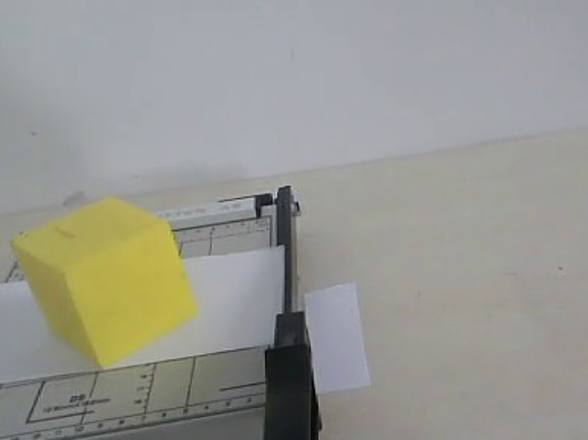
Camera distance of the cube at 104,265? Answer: 37.1 cm
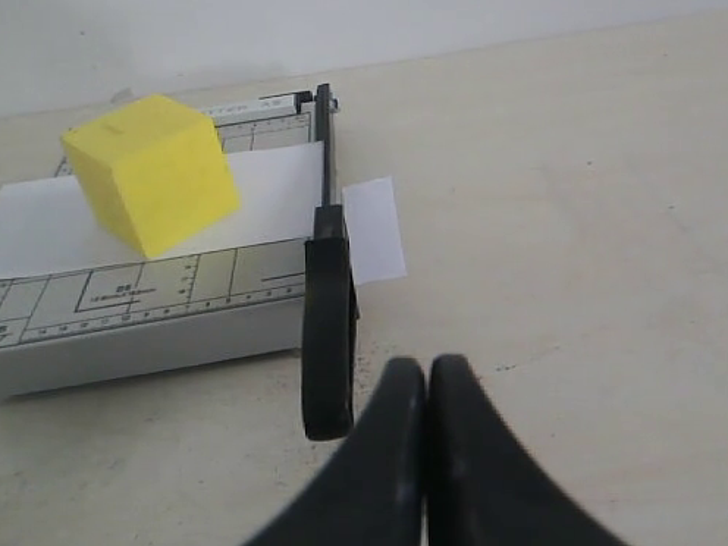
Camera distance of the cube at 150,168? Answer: 37.3 cm
